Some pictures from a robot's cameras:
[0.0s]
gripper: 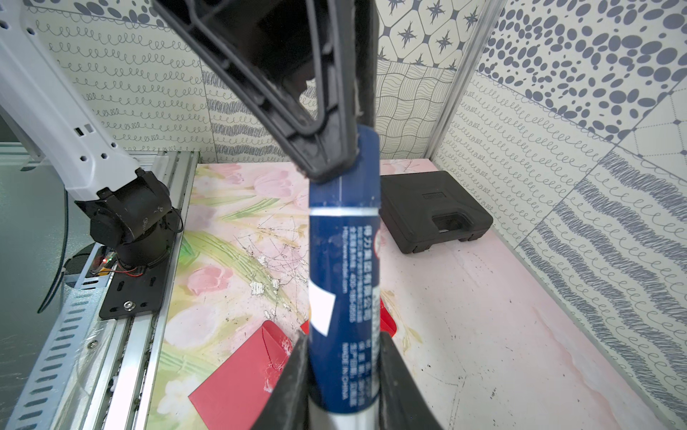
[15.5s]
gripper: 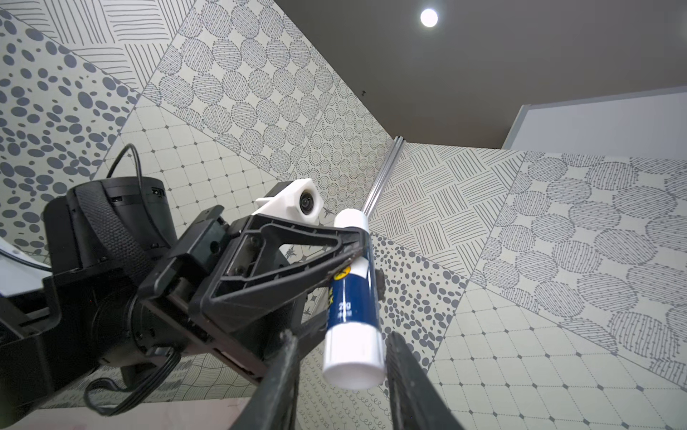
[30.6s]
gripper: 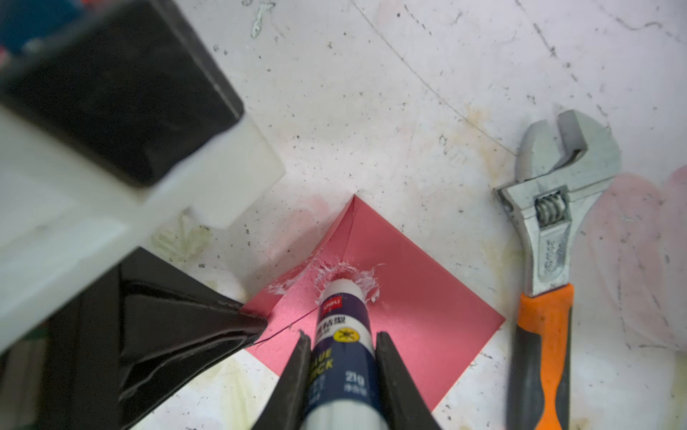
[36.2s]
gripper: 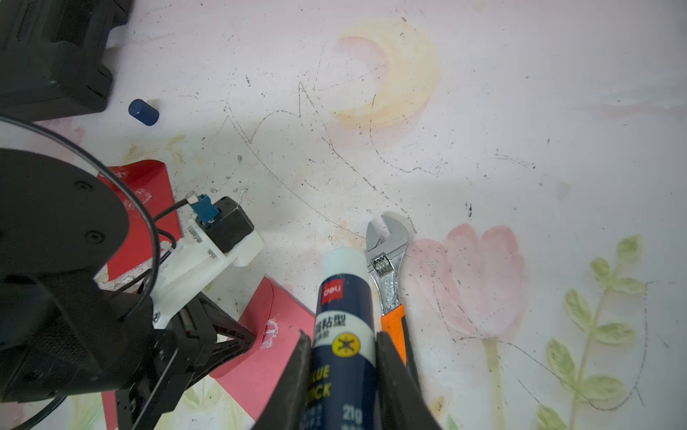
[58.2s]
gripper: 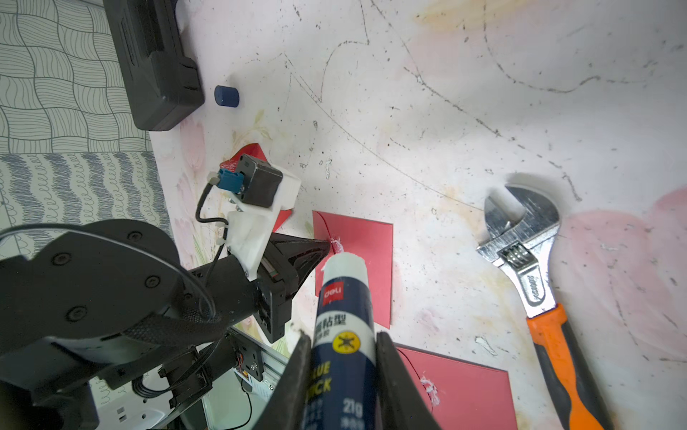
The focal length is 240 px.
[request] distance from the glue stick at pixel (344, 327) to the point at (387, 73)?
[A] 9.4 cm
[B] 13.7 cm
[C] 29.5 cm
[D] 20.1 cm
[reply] [D]
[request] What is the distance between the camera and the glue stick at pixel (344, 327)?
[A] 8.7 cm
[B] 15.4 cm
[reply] [A]
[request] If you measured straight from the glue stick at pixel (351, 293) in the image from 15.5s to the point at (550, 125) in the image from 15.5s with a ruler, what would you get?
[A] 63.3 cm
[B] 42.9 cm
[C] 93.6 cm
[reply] [C]
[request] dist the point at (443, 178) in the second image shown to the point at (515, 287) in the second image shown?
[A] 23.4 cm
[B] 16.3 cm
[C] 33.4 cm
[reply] [C]
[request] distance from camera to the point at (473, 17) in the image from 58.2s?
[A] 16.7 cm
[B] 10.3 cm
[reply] [A]
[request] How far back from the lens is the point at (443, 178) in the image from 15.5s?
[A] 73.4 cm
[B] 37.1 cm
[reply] [A]
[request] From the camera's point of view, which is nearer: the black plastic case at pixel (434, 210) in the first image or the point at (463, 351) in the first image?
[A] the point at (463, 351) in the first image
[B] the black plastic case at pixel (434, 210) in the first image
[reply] [A]
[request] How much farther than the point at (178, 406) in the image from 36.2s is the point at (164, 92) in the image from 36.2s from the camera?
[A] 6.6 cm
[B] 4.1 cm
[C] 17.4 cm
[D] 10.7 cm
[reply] [D]
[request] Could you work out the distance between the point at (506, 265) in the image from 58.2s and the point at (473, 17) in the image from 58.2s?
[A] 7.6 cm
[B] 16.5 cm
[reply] [B]
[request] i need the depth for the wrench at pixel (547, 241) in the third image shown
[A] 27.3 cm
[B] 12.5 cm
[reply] [B]
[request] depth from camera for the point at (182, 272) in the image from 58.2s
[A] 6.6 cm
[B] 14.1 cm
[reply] [B]
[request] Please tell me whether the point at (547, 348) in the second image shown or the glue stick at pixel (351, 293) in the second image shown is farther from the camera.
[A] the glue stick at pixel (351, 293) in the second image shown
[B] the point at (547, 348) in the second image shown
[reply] [B]
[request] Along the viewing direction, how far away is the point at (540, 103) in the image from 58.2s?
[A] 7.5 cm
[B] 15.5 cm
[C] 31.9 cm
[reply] [B]
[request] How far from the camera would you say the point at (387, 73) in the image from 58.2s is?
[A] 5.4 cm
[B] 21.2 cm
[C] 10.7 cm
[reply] [B]
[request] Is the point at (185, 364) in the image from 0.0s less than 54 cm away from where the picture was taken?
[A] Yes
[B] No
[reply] [A]
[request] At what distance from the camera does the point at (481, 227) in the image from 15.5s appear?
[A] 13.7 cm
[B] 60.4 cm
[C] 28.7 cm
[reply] [B]
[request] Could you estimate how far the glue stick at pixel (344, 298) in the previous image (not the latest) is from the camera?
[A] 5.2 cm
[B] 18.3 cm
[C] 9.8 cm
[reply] [C]
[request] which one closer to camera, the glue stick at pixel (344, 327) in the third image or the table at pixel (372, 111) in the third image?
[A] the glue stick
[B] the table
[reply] [A]
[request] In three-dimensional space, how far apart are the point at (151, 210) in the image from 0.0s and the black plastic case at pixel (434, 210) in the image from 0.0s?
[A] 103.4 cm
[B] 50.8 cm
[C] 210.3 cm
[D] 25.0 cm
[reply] [B]
